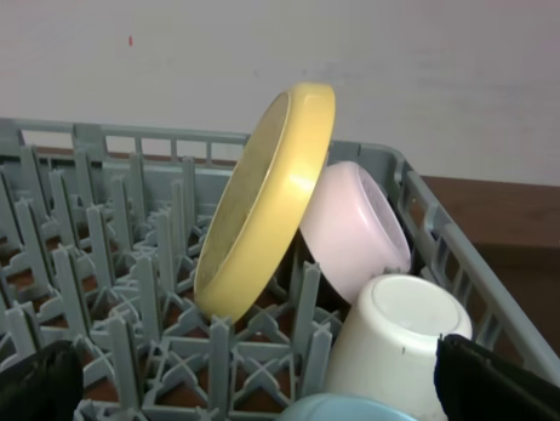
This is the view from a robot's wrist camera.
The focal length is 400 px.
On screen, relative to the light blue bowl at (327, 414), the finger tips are higher.
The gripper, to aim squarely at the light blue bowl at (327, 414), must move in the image down.
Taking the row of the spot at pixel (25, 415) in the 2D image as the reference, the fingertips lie above it.
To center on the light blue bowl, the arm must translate right.
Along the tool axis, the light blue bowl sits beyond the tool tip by 2.7 centimetres.
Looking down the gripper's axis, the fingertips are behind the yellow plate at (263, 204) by 11.6 centimetres.
